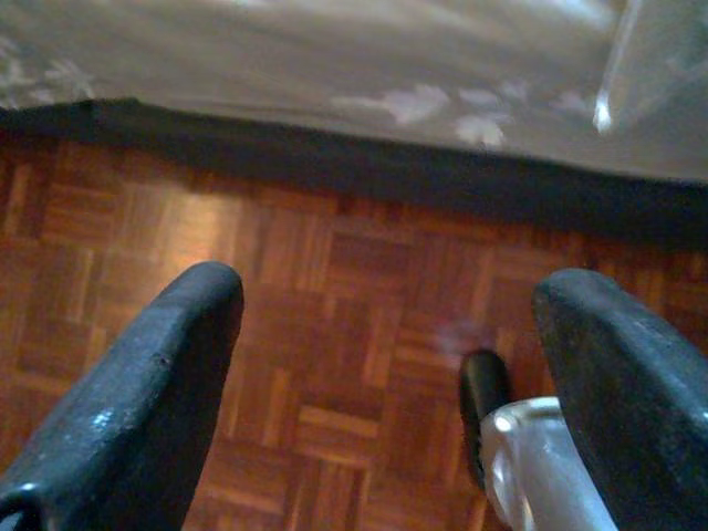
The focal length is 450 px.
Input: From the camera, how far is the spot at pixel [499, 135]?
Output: About 36 centimeters.
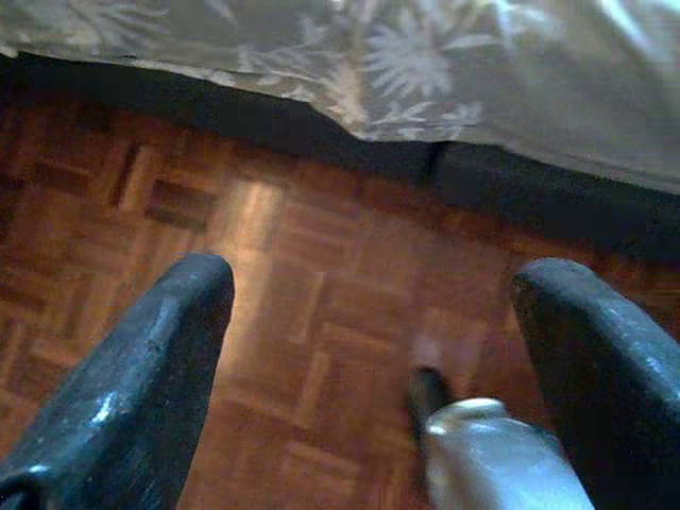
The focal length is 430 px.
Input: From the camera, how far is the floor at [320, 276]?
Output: About 73 centimeters.
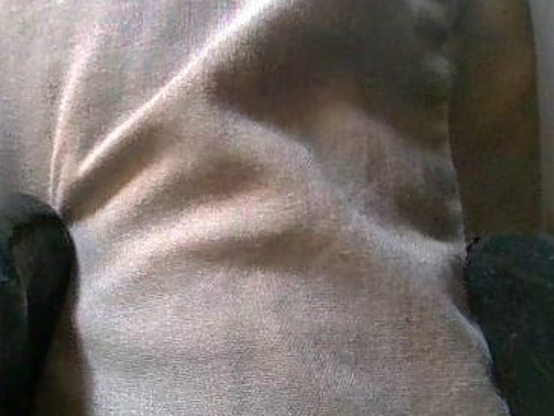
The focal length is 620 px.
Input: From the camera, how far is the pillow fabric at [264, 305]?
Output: About 8 centimeters.
